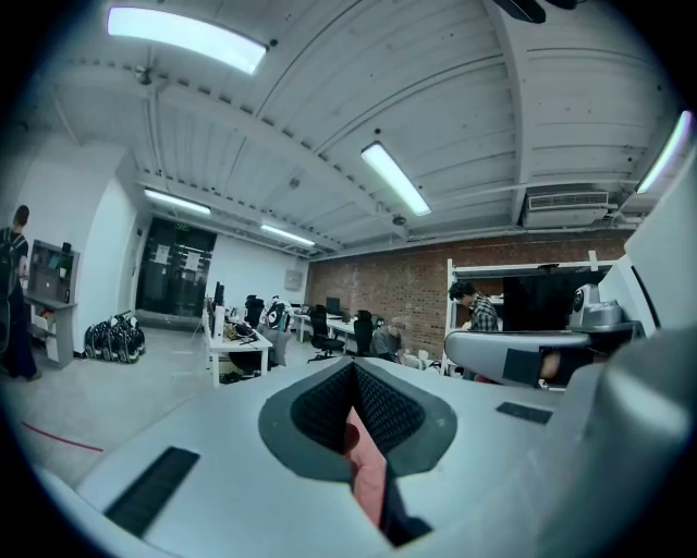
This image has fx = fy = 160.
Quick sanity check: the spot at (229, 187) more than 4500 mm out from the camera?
nope
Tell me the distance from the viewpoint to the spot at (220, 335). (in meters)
1.24 m.
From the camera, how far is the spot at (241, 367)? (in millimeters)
Estimated at 1520 mm.
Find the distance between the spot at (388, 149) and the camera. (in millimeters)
1494 mm or so.
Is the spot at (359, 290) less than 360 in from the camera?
yep
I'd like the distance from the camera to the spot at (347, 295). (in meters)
I'd estimate 4.34 m.
